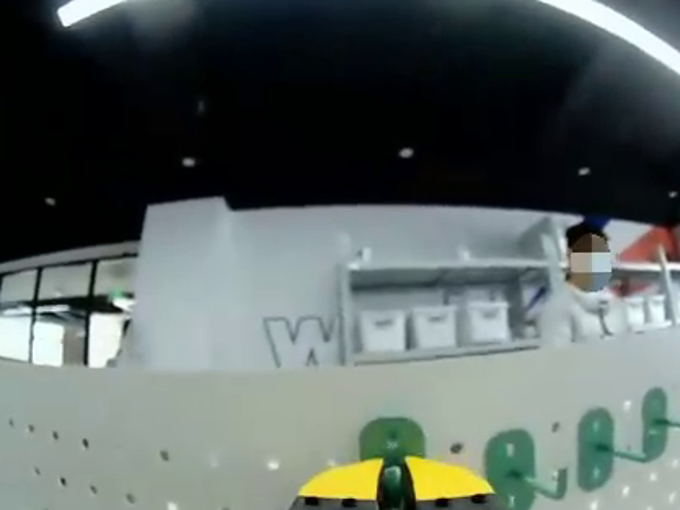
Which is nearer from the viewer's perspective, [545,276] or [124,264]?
[545,276]

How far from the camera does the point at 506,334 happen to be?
1913 millimetres

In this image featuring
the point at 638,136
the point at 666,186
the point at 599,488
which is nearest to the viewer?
the point at 599,488

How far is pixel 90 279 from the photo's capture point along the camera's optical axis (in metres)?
3.054

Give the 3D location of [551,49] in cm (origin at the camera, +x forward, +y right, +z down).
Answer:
(153.8, 120.0, -130.6)

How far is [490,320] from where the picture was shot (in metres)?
1.940

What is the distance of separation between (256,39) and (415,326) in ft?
6.157

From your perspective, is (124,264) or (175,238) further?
(124,264)

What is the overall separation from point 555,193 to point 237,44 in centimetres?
284.9

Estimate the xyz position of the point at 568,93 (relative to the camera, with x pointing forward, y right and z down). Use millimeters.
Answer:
(1801, 1482, -1168)

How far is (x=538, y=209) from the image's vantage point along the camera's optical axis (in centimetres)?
295.2

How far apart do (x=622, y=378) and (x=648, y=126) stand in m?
3.150

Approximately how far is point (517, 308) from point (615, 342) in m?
2.804

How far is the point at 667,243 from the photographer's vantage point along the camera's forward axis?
2.787 metres

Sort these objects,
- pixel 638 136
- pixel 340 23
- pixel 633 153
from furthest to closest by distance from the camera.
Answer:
1. pixel 633 153
2. pixel 638 136
3. pixel 340 23

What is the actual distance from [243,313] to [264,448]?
255.6cm

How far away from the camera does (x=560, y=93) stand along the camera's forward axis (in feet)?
5.953

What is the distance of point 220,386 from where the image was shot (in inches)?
5.18

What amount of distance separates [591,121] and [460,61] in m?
1.209

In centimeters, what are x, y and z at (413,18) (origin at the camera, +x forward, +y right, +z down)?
(148.3, 32.6, -125.5)

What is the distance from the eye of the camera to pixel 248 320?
2.538 m

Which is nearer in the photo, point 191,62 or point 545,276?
point 191,62

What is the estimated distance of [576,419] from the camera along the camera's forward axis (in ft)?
0.400
